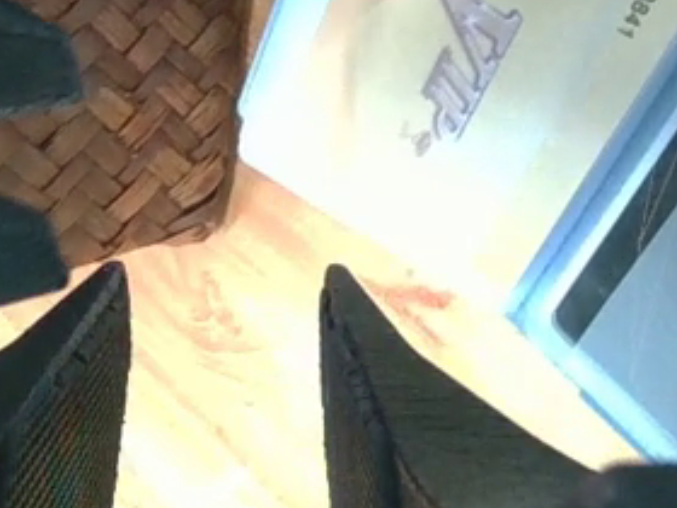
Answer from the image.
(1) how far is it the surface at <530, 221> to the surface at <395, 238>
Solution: Best guess: 2.8 cm.
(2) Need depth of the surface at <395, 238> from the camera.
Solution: Close to 19.7 cm.
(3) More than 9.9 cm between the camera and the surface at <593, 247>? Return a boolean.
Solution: True
